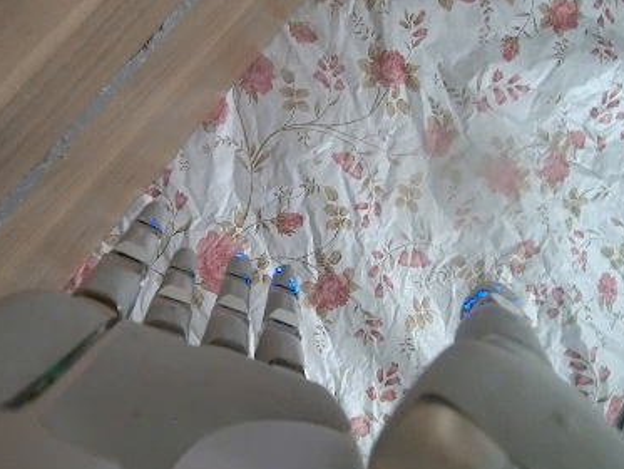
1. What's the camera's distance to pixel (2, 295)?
Pixel (2, 295) is at a depth of 0.309 meters.
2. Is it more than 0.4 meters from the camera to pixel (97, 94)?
no
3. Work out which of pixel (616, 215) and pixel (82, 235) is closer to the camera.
Comparing pixel (616, 215) with pixel (82, 235), the nearer to the camera is pixel (82, 235).
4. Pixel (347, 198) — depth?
The distance from the camera to pixel (347, 198) is 0.581 meters.
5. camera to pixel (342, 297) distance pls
Pixel (342, 297) lies at roughly 0.573 meters from the camera.
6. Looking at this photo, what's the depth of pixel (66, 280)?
Along the camera's viewing axis, pixel (66, 280) is 0.443 meters out.
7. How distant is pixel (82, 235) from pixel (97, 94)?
A string stretched from pixel (97, 94) to pixel (82, 235) would measure 0.202 meters.
